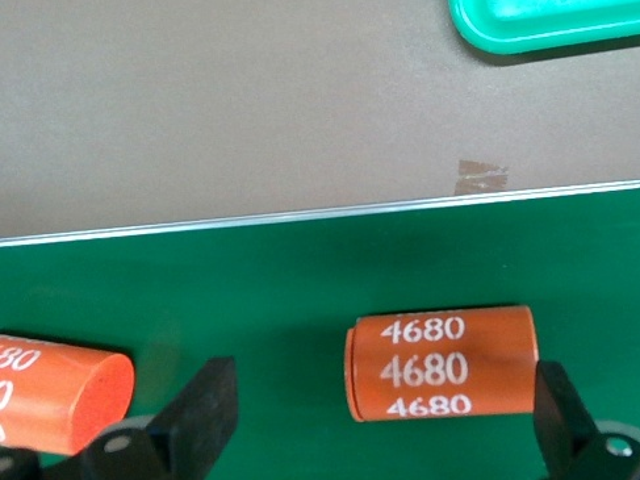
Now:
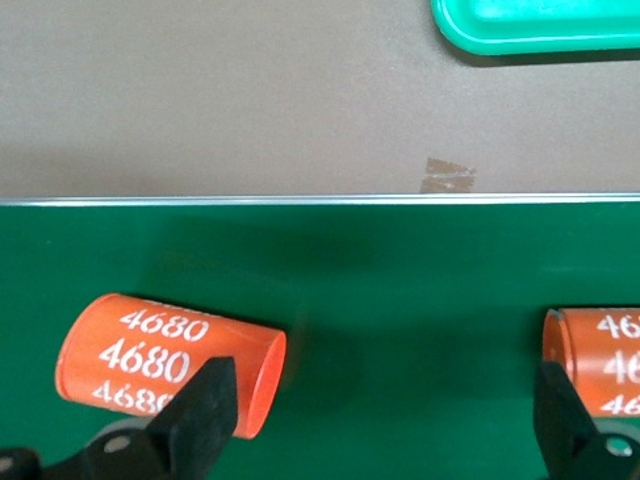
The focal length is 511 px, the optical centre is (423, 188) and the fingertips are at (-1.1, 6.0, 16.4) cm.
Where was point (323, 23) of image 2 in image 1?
[347, 38]
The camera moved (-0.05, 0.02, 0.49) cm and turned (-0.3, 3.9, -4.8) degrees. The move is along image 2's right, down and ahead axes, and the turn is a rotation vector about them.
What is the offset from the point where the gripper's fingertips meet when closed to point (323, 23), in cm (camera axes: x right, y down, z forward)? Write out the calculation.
Match in image 1: (347, 38)
Lens distortion: small
Corrected for the turn = (347, 38) rotated by (0.3, -3.9, 4.8) degrees = (324, 26)
Parallax in y = 26 - 23 = 3 px, too small to triangulate
Depth ≈ 29.2 cm
Right of the camera = (x - centre x) · depth / focal length = (323 - 423) · 29.2 / 511 = -5.7 cm
Down from the camera = (y - centre y) · depth / focal length = (23 - 188) · 29.2 / 511 = -9.4 cm
From the fingertips = (right, down, depth) - fingertips = (-5.7, -9.4, 29.2) - (-1.1, 6.0, 16.4) = (-4.6, -15.4, 12.8) cm
Would closing now pinch that exact spot? no
